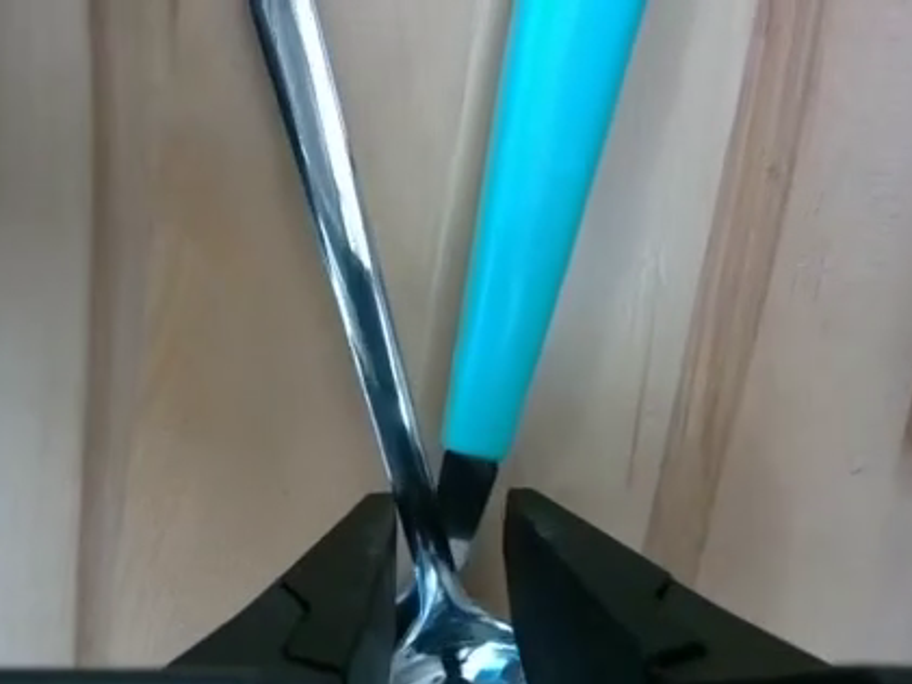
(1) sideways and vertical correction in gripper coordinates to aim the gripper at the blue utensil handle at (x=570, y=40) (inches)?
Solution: Move 0.6in right and 2.7in up.
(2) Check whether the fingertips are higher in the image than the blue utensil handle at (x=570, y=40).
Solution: No.
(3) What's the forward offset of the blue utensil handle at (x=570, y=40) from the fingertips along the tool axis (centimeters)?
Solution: 0.6cm along the approach axis.
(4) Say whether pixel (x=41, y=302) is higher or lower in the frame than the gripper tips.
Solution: Pixel (x=41, y=302) is higher in the frame.
